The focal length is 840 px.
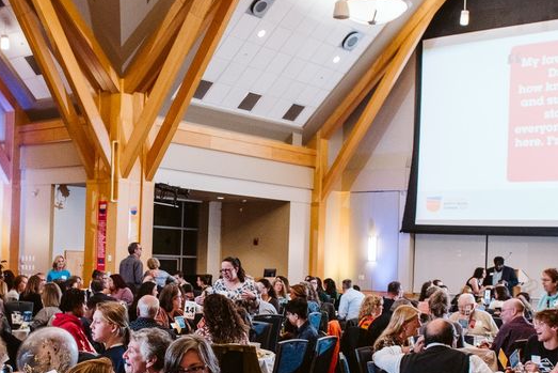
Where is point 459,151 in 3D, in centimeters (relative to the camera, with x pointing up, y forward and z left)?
(62, 1593, -328)

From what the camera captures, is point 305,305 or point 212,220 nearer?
point 305,305

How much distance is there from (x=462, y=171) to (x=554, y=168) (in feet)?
5.56

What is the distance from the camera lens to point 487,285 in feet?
48.2

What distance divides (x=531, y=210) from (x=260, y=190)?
16.3 feet

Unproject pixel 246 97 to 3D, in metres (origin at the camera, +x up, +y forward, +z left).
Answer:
(1.58, 15.42, 0.60)

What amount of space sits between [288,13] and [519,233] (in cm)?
557

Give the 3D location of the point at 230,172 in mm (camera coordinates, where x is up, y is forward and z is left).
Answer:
(246, 15825, 909)

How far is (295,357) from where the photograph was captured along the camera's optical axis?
22.2 ft

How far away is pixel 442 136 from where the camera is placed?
16192mm

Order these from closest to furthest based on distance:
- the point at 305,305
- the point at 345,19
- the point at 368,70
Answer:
the point at 305,305
the point at 345,19
the point at 368,70

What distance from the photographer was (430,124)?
53.7 feet

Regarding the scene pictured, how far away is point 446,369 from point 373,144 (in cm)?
1290

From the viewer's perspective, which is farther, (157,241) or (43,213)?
(157,241)

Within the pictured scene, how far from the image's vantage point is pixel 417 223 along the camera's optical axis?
54.0 ft

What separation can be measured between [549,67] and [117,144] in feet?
24.8

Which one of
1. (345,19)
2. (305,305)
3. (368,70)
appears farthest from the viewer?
(368,70)

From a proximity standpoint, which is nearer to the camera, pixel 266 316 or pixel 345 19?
pixel 266 316

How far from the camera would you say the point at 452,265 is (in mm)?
16505

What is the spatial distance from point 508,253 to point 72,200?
8016mm

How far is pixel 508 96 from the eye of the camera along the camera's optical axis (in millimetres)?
15430

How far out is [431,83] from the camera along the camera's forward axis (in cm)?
1648

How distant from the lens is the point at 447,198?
16051 mm
